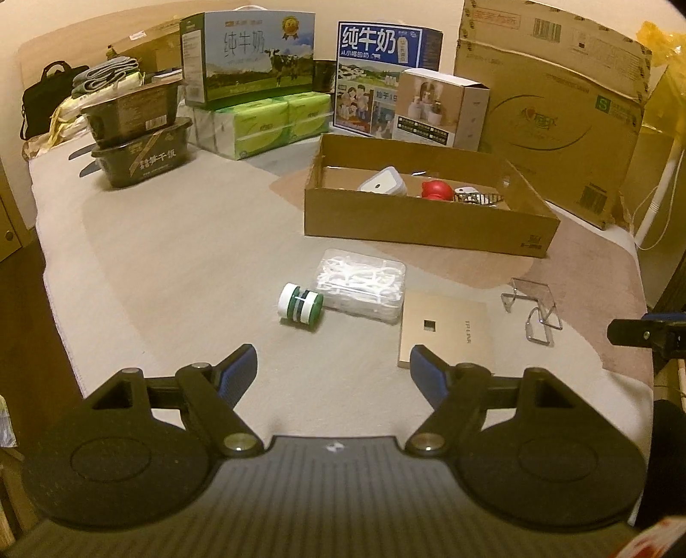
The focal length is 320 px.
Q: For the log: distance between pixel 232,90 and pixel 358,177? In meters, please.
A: Going straight from pixel 232,90 to pixel 358,177 covers 0.301 m.
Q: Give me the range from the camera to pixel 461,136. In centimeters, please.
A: The estimated depth of pixel 461,136 from the camera is 49.1 cm.
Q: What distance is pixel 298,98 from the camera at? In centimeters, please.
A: The depth of pixel 298,98 is 58.7 cm.
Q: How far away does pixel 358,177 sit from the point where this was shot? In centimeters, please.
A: From the viewpoint of this photo, pixel 358,177 is 50.4 cm away.
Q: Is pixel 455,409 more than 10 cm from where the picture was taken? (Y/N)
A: N
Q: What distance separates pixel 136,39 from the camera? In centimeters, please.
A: Seen from the camera, pixel 136,39 lies at a depth of 90.3 cm.
